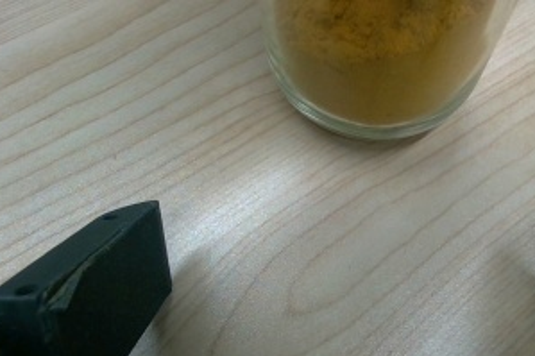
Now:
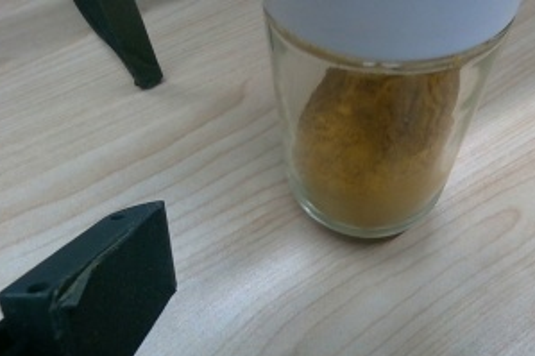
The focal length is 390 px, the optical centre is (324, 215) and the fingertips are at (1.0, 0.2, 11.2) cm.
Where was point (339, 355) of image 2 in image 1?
[348, 294]
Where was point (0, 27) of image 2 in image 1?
out of view
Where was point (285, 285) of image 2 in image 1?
[272, 207]
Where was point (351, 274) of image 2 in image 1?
[360, 190]
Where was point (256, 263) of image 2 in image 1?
[232, 181]
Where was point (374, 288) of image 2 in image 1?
[392, 207]
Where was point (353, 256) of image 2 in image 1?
[362, 167]
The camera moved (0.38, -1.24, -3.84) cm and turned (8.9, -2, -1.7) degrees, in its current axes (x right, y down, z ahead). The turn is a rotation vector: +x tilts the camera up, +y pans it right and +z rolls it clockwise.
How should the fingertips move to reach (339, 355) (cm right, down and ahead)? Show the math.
In image 1: (348, 294)
Lens distortion: small
With the camera's turn undone = (348, 294) rotated by (-8.9, 2, 1.7) degrees = (360, 361)
Shift in x = 360 - 339 = 21 px
Pixels from centre = 360 - 324 = 36 px
Depth = (focal length * move right - pixels from centre * move ahead) / shift = (390 * 0.38 - 36 * (-3.84)) / 21 = (148.2 - (-138.24)) / 21 = 286.44 / 21 = 13.6 cm
Right of the camera = (x - centre x) * depth / focal length = (339 - 324) * 13.6 / 390 = 0.5 cm
Down from the camera = (y - centre y) * depth / focal length = (355 - 215) * 13.6 / 390 = 4.9 cm
Offset = (right, down, depth) - fingertips = (0.5, 4.9, 13.6) - (1.0, 0.2, 11.2) = (-0.5, 4.7, 2.4) cm
Between the fingers? no
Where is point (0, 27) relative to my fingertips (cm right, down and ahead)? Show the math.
In image 1: out of view, so can't triangulate
Depth by eye: about 23.5 cm
Right of the camera: about -19.7 cm
Down from the camera: about -11.4 cm
Offset = (right, down, depth) - fingertips = (-19.7, -11.4, 23.5) - (1.0, 0.2, 11.2) = (-20.7, -11.6, 12.3) cm
Between the fingers? no
